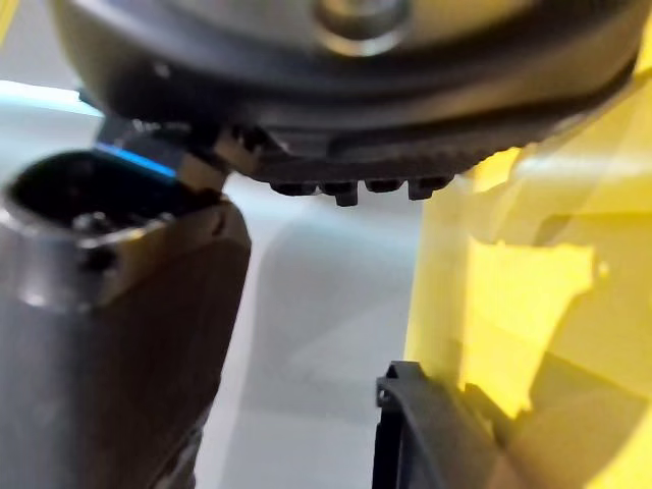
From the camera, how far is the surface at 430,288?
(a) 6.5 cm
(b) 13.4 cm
b
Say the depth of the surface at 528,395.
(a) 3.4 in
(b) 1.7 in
a
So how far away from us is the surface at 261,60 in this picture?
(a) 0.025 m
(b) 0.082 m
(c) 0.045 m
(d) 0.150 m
c
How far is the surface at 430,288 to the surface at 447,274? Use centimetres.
1.2 cm
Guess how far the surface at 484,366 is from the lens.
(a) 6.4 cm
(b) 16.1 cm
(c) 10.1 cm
c
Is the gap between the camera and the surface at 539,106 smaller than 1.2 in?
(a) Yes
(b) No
b
